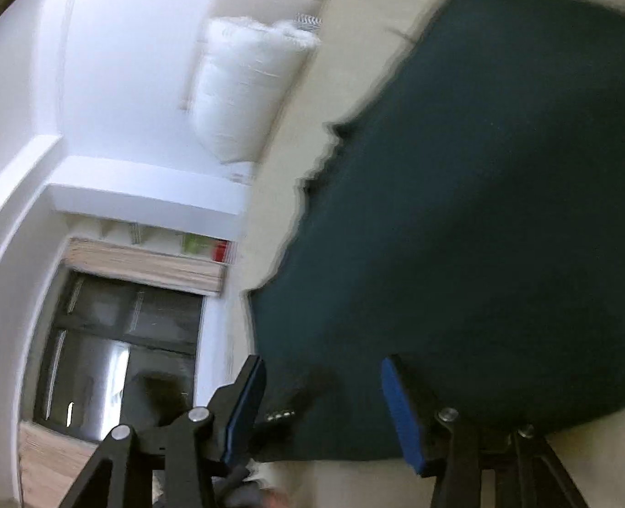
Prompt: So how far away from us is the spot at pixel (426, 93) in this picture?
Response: The spot at pixel (426, 93) sits 14.8 cm from the camera.

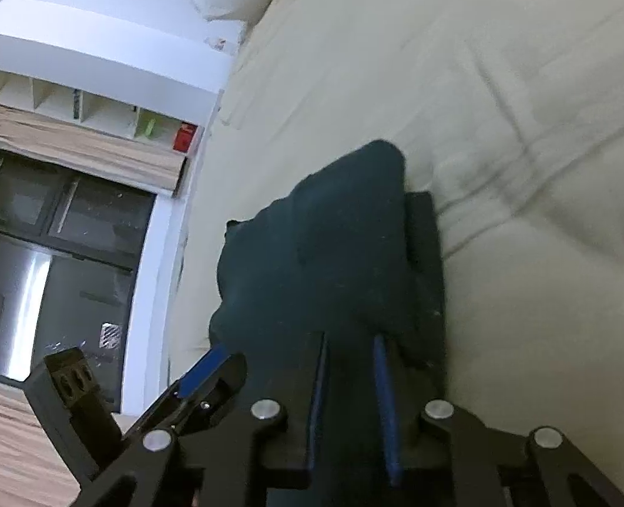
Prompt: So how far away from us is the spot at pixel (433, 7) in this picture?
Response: The spot at pixel (433, 7) sits 18.0 cm from the camera.

